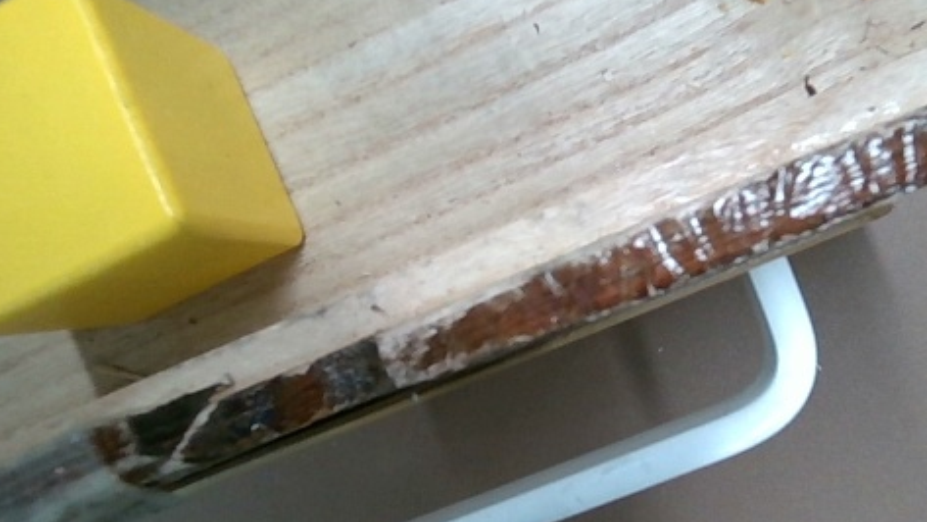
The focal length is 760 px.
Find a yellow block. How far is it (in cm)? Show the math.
Position in the image: (91, 173)
Edge pixels: (2, 3), (142, 317)
Apparent size = √((142 − 2)² + (317 − 3)²) = 344 px
Real size ≈ 6.8 cm
Depth = focal length × real size ÷ apparent size = 760 × 6.8 ÷ 344 = 15.0 cm
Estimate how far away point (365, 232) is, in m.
0.18
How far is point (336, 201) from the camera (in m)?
0.18
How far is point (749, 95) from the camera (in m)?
0.17
